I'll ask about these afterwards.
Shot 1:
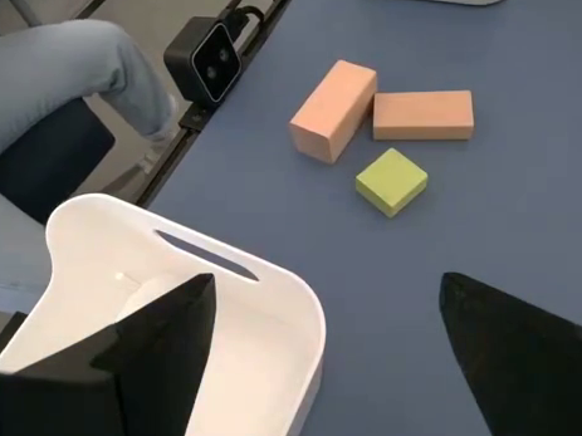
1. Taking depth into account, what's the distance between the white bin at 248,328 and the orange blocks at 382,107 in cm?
15.9
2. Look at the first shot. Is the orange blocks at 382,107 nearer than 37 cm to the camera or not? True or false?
true
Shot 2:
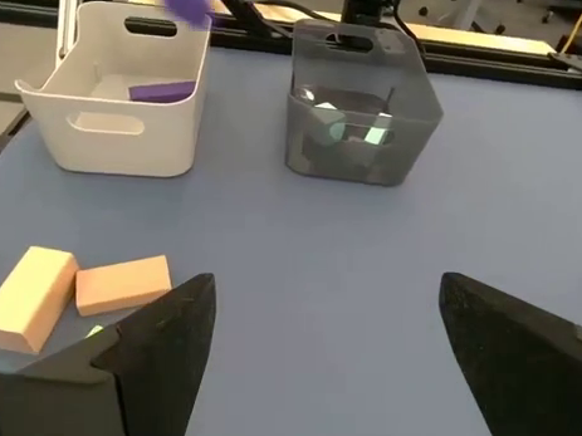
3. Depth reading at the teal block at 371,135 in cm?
35.3
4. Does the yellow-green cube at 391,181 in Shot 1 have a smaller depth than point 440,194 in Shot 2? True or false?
true
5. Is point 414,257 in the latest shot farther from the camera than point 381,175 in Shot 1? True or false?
true
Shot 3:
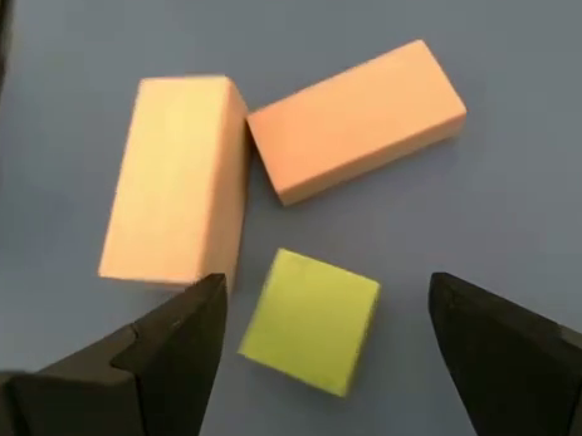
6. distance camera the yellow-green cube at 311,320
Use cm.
9.6
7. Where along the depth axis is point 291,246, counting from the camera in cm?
12.8
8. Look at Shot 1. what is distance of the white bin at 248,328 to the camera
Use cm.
22.1
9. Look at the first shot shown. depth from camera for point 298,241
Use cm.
24.4
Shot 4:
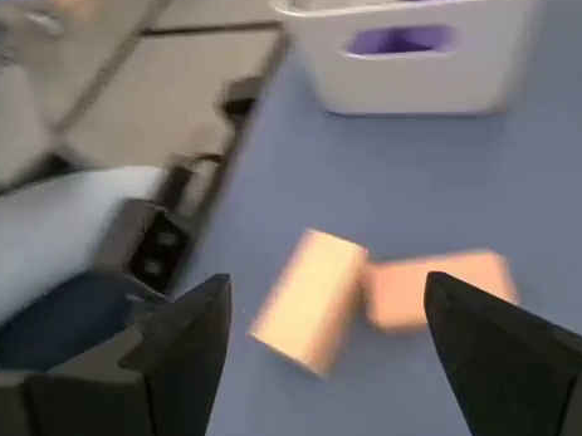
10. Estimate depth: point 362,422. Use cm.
17.7
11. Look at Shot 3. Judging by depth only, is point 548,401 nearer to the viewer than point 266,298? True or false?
true
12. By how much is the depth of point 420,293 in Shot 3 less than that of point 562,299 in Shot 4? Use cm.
6.1
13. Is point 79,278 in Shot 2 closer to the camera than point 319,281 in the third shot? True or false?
false
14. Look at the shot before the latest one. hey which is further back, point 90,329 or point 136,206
point 90,329
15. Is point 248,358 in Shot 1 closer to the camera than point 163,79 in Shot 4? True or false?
true
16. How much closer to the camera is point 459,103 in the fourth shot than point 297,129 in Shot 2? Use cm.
11.8
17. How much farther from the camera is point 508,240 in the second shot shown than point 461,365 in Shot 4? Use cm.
28.0
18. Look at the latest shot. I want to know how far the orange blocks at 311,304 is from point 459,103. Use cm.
15.1
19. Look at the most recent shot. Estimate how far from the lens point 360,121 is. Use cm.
27.2
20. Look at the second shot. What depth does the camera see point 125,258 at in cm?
30.2
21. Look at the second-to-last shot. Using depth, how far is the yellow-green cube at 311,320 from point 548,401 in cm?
4.9
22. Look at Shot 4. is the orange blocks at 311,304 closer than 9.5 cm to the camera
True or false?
false
